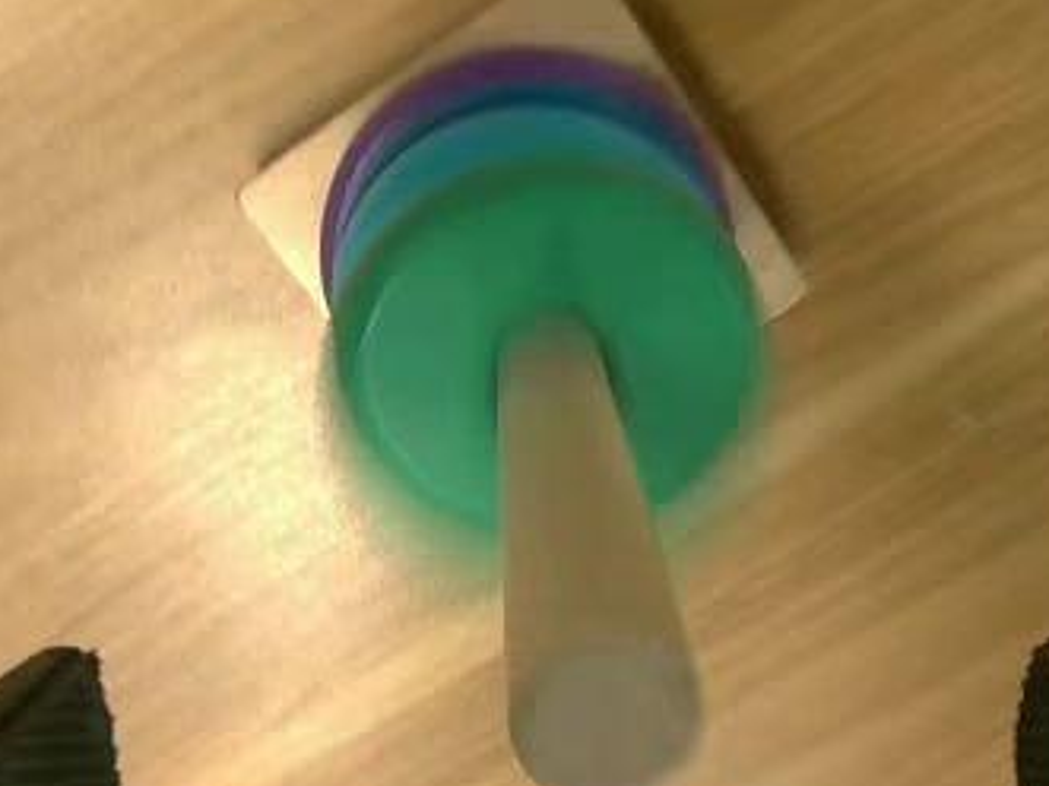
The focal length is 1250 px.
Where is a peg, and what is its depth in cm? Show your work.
Pixel: (581, 562)
Endpoints: (501, 568), (665, 558)
Size in pixels = √((665 - 501)² + (568 - 558)²) = 164 px
Real size ≈ 1.4 cm
Depth = focal length × real size / size in pixels = 1250 × 1.4 / 164 = 10.7 cm
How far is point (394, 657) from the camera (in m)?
0.288
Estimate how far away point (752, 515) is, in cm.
28.4
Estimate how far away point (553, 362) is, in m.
0.149
